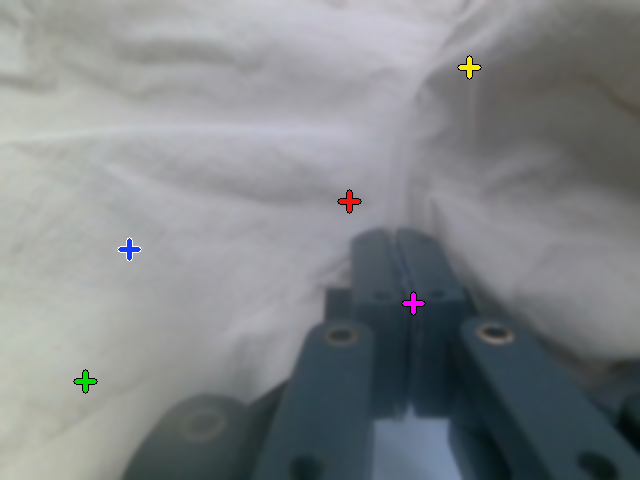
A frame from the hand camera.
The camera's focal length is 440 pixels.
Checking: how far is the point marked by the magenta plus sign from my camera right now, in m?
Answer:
Maybe 0.080 m.
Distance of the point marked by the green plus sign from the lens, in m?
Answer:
Estimated at 0.102 m.
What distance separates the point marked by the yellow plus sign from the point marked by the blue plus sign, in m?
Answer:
They're about 0.120 m apart.
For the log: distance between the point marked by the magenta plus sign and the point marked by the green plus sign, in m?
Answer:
It comes to 0.076 m.
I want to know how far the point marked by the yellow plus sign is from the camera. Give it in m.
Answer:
The depth is 0.141 m.
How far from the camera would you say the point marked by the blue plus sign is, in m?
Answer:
0.125 m from the camera.
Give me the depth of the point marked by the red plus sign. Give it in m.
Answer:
Approximately 0.142 m.
